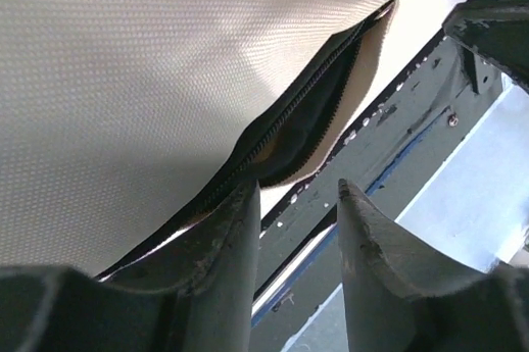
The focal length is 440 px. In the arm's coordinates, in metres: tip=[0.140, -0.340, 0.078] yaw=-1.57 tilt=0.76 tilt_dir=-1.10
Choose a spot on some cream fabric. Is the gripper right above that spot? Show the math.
Cream fabric: pixel (100, 20)
Going straight down, the gripper lands at: (259, 158)
Error right in the picture ≈ -0.048 m
Error up in the picture ≈ 0.066 m
Picture right, in the arm's axes = (cos(yaw), sin(yaw)) = (cos(-1.57), sin(-1.57)) = (0.001, -1.000)
Picture up, in the arm's axes = (-sin(yaw), cos(yaw)) = (1.000, 0.001)
Move = error right × picture right + error up × picture up = -0.048 × (0.001, -1.000) + 0.066 × (1.000, 0.001) = (0.066, 0.048) m
New position = tip + move = (0.140, -0.340) + (0.066, 0.048) = (0.206, -0.292) m
Length of the move = √(0.066² + 0.048²) = 0.082 m
Lined up (within 0.02 m)? 0.082 ≥ 0.02, so no
